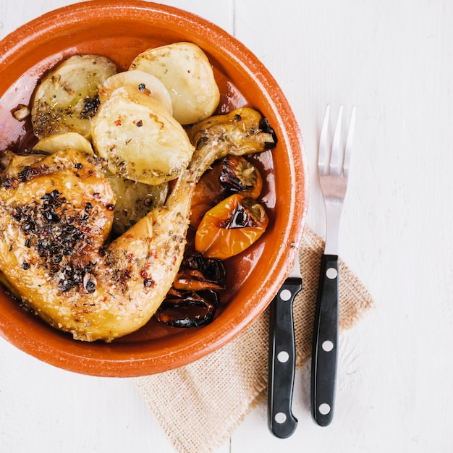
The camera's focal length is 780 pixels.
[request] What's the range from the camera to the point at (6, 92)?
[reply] ~18.9 inches.
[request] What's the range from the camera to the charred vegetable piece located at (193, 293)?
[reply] ~18.9 inches.
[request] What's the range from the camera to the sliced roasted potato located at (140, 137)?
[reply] ~17.9 inches.
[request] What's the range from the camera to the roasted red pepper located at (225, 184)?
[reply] ~18.8 inches.
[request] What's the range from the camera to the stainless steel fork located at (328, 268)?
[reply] ~21.0 inches.
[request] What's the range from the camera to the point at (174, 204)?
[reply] ~18.3 inches.
